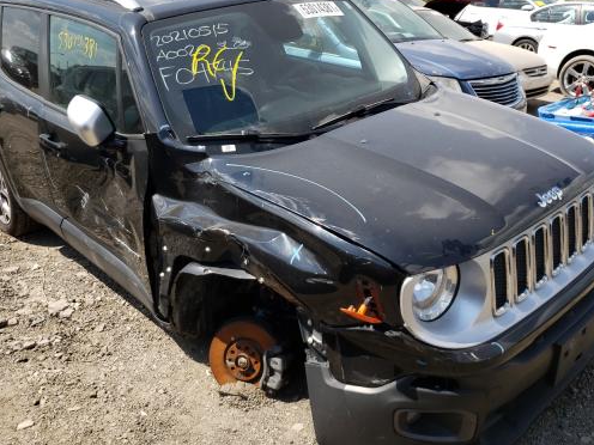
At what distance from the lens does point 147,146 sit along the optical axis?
116 inches

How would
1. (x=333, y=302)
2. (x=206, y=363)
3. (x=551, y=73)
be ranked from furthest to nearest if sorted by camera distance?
(x=551, y=73)
(x=206, y=363)
(x=333, y=302)

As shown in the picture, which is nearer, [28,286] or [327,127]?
[327,127]

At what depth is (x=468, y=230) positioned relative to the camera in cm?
239

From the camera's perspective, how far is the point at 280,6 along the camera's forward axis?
3.52 metres

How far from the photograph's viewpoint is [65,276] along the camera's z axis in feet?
15.0

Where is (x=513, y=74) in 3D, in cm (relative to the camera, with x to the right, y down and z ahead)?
(235, -161, 714)

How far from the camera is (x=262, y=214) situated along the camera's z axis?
256 cm

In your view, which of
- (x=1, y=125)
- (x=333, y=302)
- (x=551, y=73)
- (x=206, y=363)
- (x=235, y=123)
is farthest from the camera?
(x=551, y=73)

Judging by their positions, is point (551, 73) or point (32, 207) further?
point (551, 73)

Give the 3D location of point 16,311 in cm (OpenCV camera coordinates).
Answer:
(-179, 57, 415)

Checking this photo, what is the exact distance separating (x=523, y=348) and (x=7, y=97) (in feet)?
11.4

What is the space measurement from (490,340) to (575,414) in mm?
988

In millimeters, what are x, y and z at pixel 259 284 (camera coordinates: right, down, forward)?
(-162, 263, 2814)

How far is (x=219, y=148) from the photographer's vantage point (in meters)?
2.85

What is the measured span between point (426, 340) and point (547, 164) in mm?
1079

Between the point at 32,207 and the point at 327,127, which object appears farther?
the point at 32,207

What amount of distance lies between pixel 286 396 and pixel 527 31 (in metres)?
11.0

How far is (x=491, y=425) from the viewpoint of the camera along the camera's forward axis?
8.47ft

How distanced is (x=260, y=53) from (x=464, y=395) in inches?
73.8

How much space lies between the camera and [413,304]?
7.66 feet

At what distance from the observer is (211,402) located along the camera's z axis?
322 centimetres

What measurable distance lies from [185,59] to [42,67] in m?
1.29
